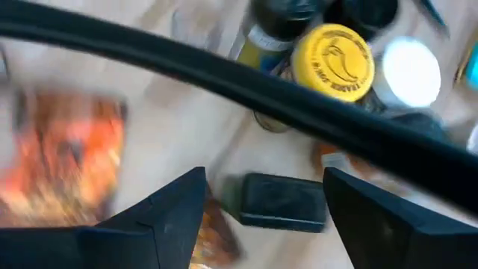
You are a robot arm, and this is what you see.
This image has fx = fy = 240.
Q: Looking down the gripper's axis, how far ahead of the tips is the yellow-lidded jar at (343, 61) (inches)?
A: 1.9 inches in the pointing direction.
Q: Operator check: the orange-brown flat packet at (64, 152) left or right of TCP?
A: Pretty sure it's left.
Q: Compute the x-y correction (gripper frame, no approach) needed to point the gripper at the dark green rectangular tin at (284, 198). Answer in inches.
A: The sideways and vertical offset from the gripper's axis to the dark green rectangular tin at (284, 198) is 0.5 inches to the right and 1.2 inches down.
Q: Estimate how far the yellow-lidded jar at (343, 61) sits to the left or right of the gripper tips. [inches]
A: Something like 1.8 inches to the right.
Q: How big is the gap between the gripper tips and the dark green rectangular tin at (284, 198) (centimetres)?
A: The fingertips are 4.4 centimetres from the dark green rectangular tin at (284, 198).
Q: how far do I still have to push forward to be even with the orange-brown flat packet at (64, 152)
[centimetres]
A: Roughly 6.8 centimetres ahead of the tips.
